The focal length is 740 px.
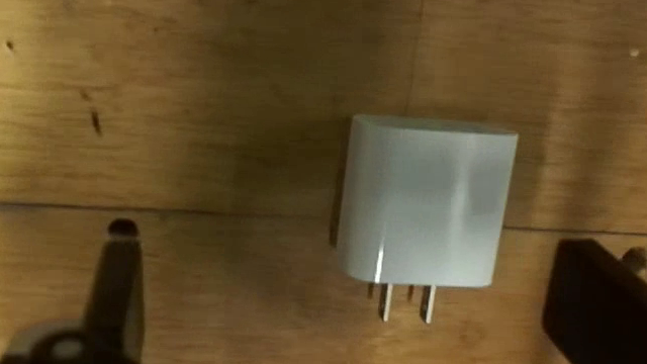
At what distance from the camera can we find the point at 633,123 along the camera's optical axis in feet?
0.792

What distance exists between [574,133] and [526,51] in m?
0.030

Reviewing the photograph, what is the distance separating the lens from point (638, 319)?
0.136m

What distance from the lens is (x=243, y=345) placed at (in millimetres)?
229

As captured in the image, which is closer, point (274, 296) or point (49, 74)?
point (49, 74)

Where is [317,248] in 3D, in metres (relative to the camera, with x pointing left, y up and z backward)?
(0.002, -0.020, -0.228)

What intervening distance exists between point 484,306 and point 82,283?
12.6 cm

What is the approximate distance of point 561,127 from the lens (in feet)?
0.777

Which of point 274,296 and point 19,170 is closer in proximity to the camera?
point 19,170

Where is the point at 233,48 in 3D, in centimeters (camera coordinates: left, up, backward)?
(2.6, 3.8, -21.1)

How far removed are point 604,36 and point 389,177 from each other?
0.083 meters

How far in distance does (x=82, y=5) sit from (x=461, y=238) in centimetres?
12.2

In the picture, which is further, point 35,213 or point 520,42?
point 520,42

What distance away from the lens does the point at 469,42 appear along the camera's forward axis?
22.6cm

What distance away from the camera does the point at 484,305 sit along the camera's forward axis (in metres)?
0.243

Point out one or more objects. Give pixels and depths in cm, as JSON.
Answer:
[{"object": "charger", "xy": [426, 204], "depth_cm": 20.4}]

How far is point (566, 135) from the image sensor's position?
238 mm

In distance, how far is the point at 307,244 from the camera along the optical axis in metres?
0.227
